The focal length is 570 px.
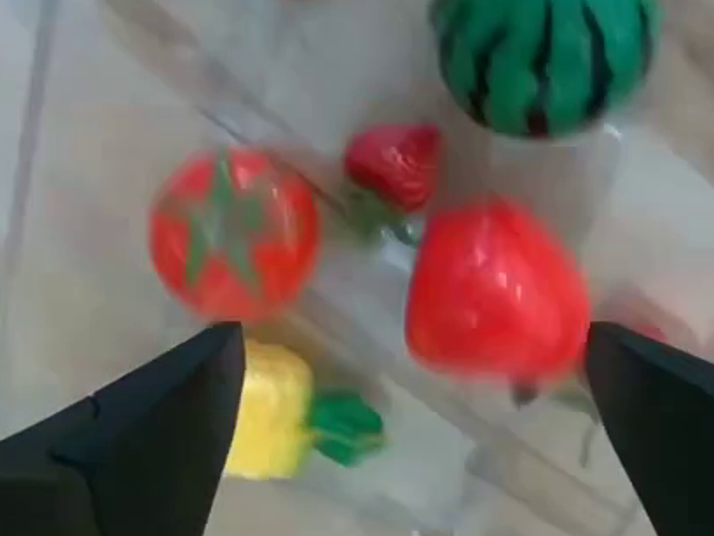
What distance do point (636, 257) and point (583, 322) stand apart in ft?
0.184

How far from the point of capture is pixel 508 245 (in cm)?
15.8

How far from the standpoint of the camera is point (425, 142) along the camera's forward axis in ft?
0.636

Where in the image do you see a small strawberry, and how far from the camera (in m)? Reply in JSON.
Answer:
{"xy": [393, 161], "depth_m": 0.188}

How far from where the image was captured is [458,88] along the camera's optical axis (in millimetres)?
157

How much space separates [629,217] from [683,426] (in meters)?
0.139

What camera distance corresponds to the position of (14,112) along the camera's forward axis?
0.226 meters

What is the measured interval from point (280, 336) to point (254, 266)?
65mm

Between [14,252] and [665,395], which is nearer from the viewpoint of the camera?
[665,395]

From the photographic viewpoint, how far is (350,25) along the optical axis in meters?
0.199

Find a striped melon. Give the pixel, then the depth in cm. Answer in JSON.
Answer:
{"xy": [542, 32], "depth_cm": 13.5}

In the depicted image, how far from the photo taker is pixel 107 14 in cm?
21.1

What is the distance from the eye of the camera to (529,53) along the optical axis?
5.43 inches

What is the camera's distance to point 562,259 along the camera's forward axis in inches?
6.57

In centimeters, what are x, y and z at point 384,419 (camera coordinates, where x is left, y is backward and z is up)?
(-1.2, -23.6, -6.2)

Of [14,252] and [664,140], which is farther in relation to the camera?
[14,252]

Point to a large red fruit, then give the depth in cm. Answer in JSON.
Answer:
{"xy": [494, 294], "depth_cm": 15.6}

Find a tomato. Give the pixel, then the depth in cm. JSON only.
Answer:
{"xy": [236, 233], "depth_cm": 17.2}

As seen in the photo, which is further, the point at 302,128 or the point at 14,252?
the point at 14,252

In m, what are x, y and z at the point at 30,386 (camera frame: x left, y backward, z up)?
(0.144, -0.258, -0.052)
